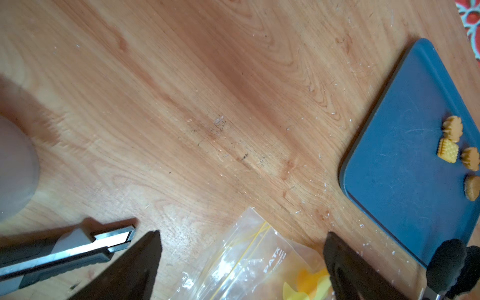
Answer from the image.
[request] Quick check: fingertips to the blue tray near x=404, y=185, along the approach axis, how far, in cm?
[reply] About 15.8 centimetres along the axis.
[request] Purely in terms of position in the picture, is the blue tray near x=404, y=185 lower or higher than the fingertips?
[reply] The blue tray near x=404, y=185 is higher in the picture.
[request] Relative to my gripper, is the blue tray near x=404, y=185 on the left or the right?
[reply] Right, no doubt.
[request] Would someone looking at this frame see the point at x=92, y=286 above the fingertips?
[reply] No.
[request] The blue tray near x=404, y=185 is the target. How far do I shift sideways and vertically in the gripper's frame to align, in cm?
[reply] Go 26.8 centimetres to the right and 9.5 centimetres down.
